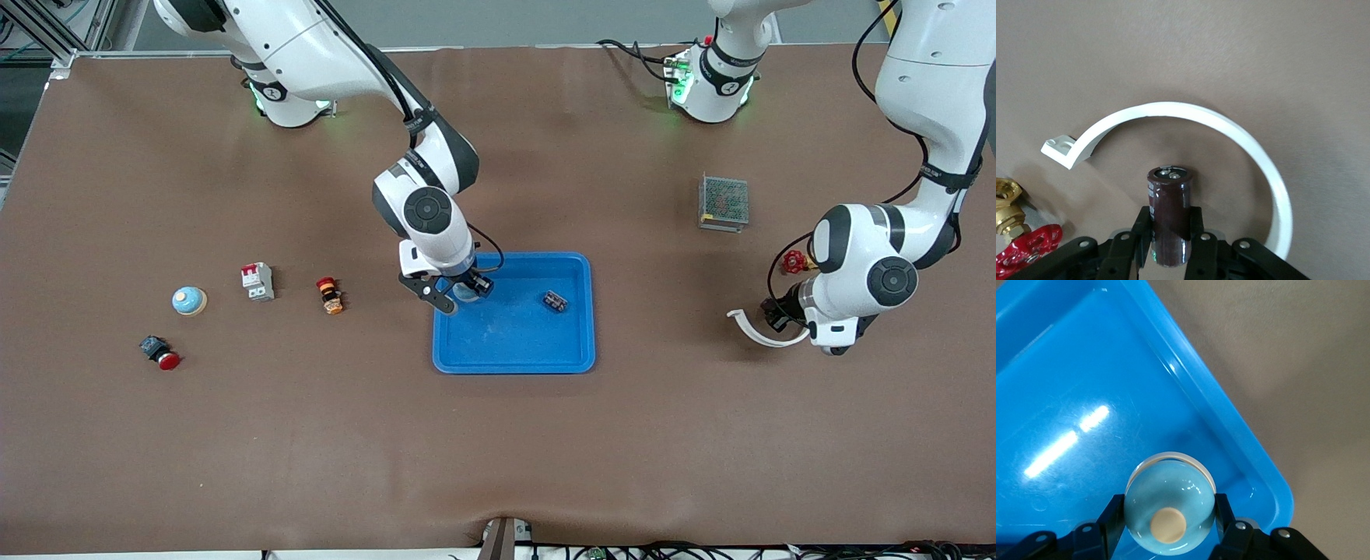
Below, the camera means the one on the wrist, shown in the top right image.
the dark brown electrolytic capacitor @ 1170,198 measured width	25 mm
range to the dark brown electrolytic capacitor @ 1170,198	136 mm
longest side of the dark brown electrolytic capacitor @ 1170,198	65 mm
